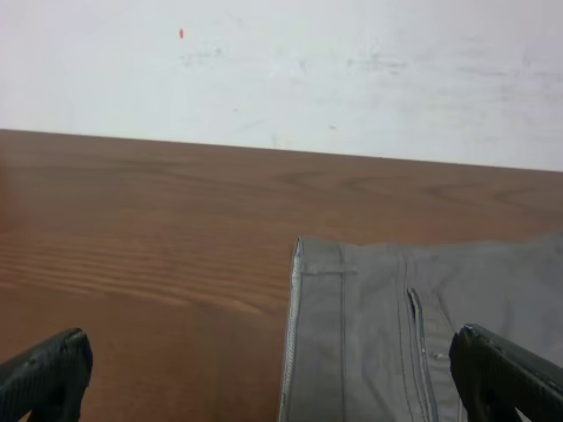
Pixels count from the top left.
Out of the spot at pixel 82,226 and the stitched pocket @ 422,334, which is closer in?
The stitched pocket @ 422,334.
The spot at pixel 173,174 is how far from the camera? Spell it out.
Fifty-three centimetres.
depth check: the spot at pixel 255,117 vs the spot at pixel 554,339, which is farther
The spot at pixel 255,117.
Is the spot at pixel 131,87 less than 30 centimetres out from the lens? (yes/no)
No.
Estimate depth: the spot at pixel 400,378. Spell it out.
Twenty-eight centimetres.
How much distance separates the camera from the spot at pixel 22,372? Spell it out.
Seven centimetres.
